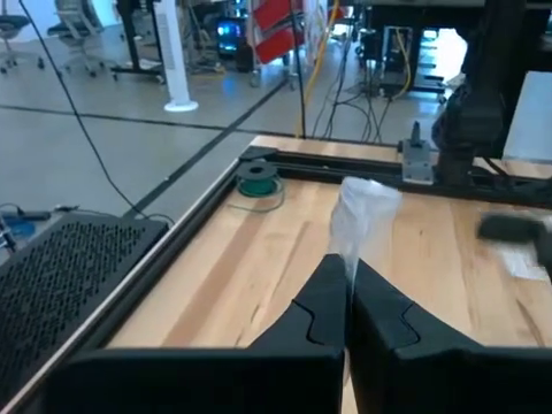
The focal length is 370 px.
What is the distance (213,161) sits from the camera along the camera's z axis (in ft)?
8.543

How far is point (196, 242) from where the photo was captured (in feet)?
1.732

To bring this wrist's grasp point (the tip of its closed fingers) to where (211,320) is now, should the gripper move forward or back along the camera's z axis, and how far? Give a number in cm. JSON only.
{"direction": "forward", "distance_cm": 29.8}

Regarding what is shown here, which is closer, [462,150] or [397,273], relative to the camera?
[397,273]

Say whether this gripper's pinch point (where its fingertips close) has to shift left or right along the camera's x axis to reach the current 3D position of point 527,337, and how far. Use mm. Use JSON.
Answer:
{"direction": "right", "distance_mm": 241}

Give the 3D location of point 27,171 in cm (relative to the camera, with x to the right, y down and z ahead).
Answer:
(-161.3, -22.8, 256.0)

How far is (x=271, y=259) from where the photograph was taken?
1.604 ft

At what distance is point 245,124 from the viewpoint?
3.249 meters

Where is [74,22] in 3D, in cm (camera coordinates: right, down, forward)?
(-259.1, -238.4, 503.7)

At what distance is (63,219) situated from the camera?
87.3 centimetres

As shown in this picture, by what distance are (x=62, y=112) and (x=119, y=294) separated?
3834 millimetres

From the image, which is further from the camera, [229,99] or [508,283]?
[229,99]

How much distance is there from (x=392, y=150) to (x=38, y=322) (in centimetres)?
69.9

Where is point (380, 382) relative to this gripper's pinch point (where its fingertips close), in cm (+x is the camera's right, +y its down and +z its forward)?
(-0.1, 1.2, -4.2)

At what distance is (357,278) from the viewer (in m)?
0.087

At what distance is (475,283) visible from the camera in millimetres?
432

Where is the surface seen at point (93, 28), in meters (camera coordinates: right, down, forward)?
(-2.357, -2.327, 5.055)

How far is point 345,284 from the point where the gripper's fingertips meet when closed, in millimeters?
24

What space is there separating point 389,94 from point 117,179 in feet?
8.672

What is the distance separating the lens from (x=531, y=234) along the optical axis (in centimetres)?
26.1

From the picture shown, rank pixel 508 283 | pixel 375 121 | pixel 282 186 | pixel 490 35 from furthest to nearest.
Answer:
pixel 375 121, pixel 282 186, pixel 490 35, pixel 508 283

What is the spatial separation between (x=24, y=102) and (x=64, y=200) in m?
2.339

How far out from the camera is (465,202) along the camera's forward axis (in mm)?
586

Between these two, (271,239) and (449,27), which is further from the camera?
(449,27)

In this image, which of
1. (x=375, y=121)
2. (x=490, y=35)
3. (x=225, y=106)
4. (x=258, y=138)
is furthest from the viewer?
(x=225, y=106)

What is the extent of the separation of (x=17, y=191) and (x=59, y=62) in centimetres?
350.9

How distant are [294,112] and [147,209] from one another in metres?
1.887
